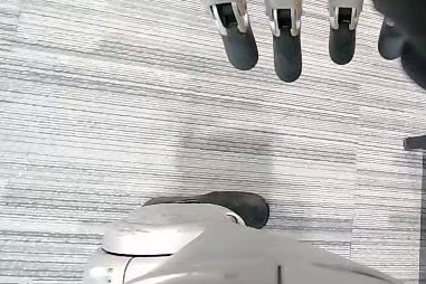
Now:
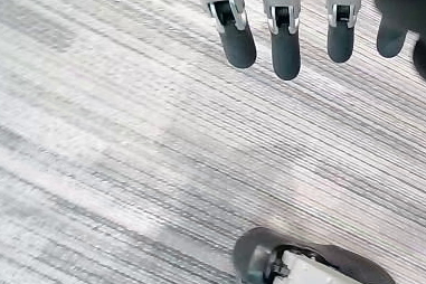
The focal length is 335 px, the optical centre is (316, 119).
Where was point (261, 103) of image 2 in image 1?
[119, 106]
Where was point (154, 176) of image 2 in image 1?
[54, 189]
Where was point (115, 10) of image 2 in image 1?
out of view
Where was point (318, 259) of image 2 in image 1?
[201, 202]
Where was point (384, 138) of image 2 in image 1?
[228, 101]
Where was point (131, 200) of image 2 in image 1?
[43, 212]
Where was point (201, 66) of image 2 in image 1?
[55, 93]
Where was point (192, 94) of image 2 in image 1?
[57, 118]
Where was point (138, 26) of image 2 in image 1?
out of view
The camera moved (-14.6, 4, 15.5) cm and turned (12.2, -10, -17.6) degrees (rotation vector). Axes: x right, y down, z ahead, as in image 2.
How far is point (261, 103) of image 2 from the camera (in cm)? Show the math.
In image 1: (119, 106)
Lens distortion: small
Without the rotation = (119, 106) rotated by (-12.2, 10, 17.6) degrees = (192, 129)
Parallax in x = 192 − 261 = -69 px
Pixels from centre = 192 − 316 = -124 px
Depth = (focal length × move right − pixels from centre × move ahead) / parallax = (335 × (-14.6) − (-124) × 15.5) / (-69) = (-4891 − (-1922)) / (-69) = -2969 / (-69) = 43.0 cm
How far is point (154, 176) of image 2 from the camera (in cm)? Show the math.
In image 1: (54, 189)
Lens distortion: small
Without the rotation = (54, 189) rotated by (-12.2, 10, 17.6) degrees = (111, 184)
Parallax in x = 111 − 154 = -43 px
Pixels from centre = 111 − 316 = -205 px
Depth = (focal length × move right − pixels from centre × move ahead) / parallax = (335 × (-14.6) − (-205) × 15.5) / (-43) = (-4891 − (-3177.5)) / (-43) = -1713.5 / (-43) = 39.8 cm
